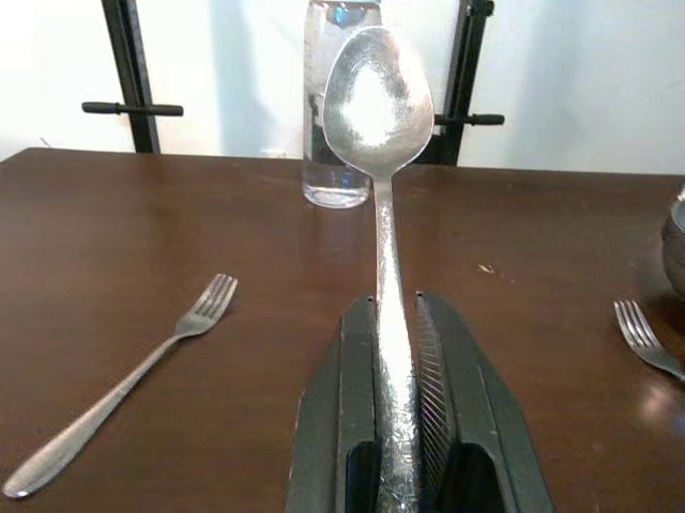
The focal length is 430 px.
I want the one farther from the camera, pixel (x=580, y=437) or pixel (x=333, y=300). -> Pixel (x=333, y=300)
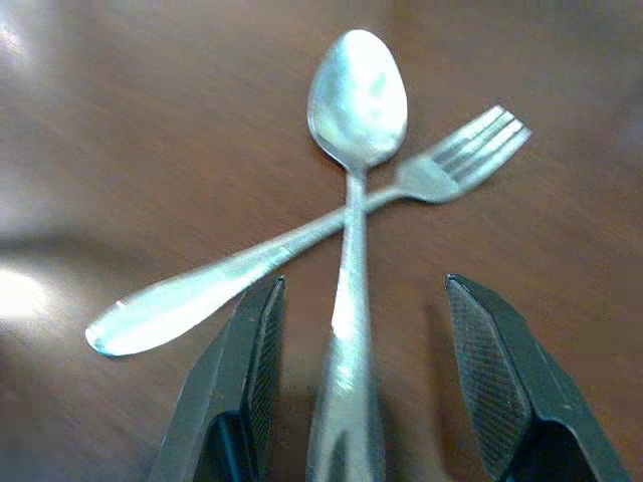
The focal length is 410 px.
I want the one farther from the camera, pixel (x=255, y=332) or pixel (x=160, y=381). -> Pixel (x=160, y=381)
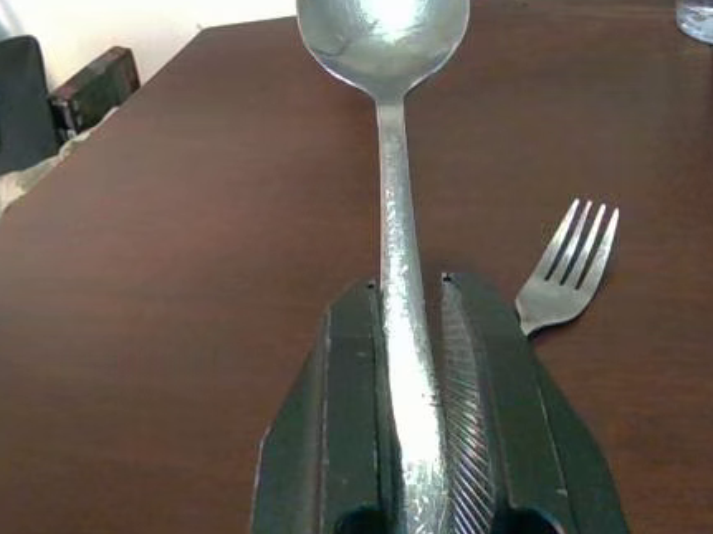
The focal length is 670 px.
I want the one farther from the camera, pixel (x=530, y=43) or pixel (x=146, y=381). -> Pixel (x=530, y=43)
